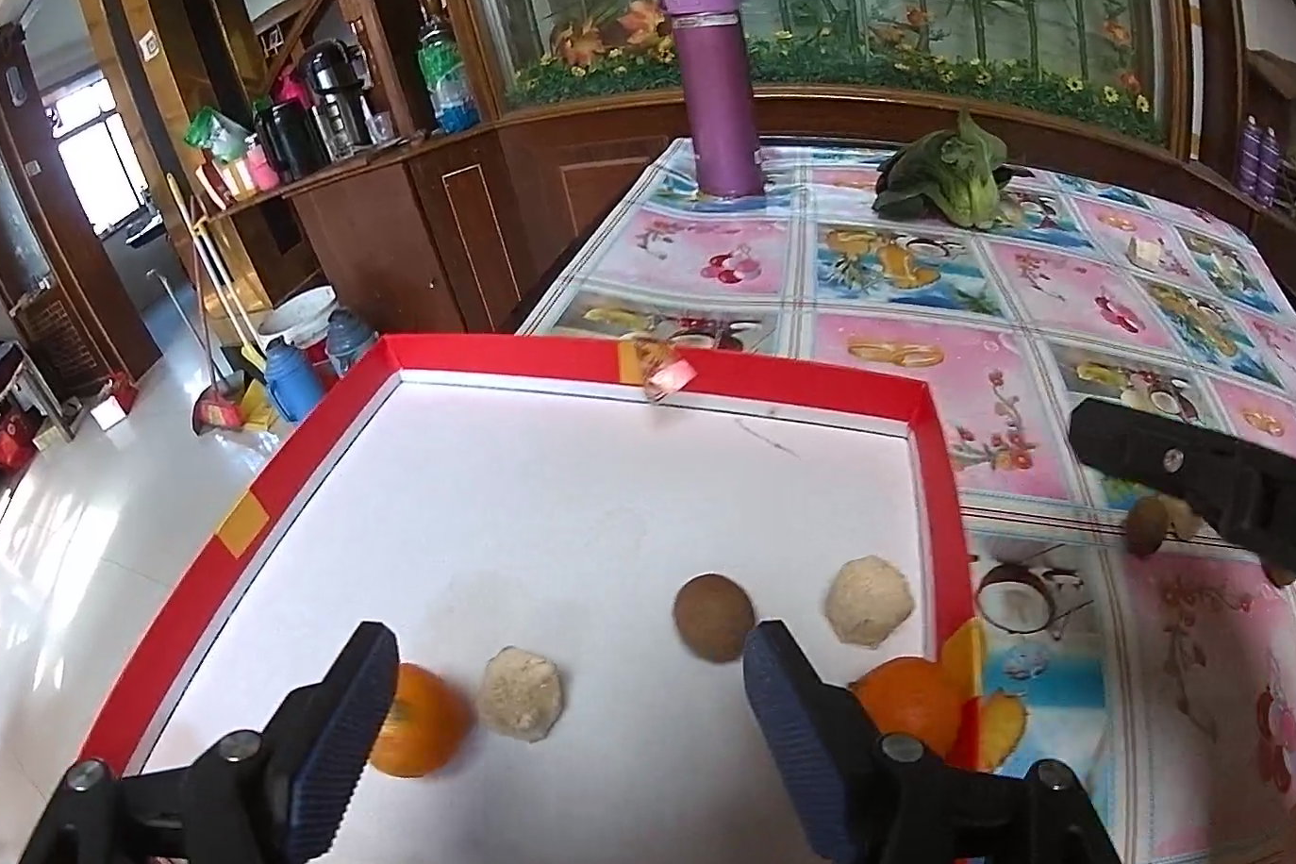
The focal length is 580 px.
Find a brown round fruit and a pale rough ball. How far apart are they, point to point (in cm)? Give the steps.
Brown round fruit: pixel (712, 618), depth ≈ 15.4 cm
Pale rough ball: pixel (519, 695), depth ≈ 14.9 cm
Gap in the image plane ≈ 5.7 cm
Depth gap = 15.4 − 14.9 = 0.5 cm
Total distance = √(gap in the image plane² + depth gap²) = √(5.7² + 0.5²) = 5.7 cm
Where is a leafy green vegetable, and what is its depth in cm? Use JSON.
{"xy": [955, 175], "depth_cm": 32.3}
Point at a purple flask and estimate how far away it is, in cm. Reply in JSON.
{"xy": [715, 87], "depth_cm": 39.0}
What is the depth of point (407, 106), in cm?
121.8
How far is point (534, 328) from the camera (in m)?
0.318
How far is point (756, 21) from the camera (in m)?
0.945
